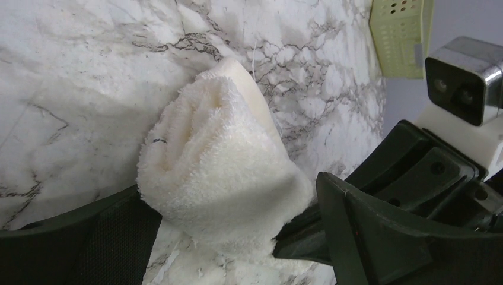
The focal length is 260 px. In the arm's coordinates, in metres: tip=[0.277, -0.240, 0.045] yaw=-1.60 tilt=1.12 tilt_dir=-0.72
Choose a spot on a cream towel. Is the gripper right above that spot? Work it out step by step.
Cream towel: pixel (222, 182)
Spot straight below the gripper: (241, 177)
Offset right in the picture: about -0.032 m
Offset up in the picture: about 0.006 m
Picture right, in the arm's axes = (cos(yaw), sin(yaw)) = (cos(-1.60), sin(-1.60)) = (-0.029, -1.000)
Picture up, in the arm's axes = (-sin(yaw), cos(yaw)) = (1.000, -0.029)
Move = offset right * picture right + offset up * picture up = -0.032 * (-0.029, -1.000) + 0.006 * (1.000, -0.029) = (0.007, 0.032) m
Target = tip + move = (0.277, -0.240) + (0.007, 0.032) = (0.284, -0.208) m
Distance to move = sqrt(0.007^2 + 0.032^2) = 0.033 m
Lined up (within 0.02 m)? 0.033 >= 0.02, so no
